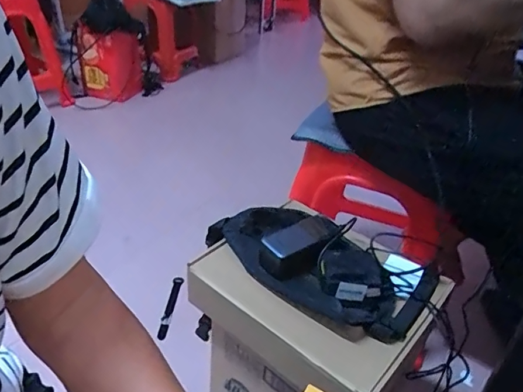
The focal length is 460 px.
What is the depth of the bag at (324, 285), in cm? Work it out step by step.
Edge pixels: (209, 226), (419, 315)
Physical size: about 35.4 cm
Apparent size = sqrt((419 - 209)^2 + (315 - 226)^2) = 228 px
Distance = focal length * physical size / apparent size = 460 * 35.4 / 228 = 71.4 cm
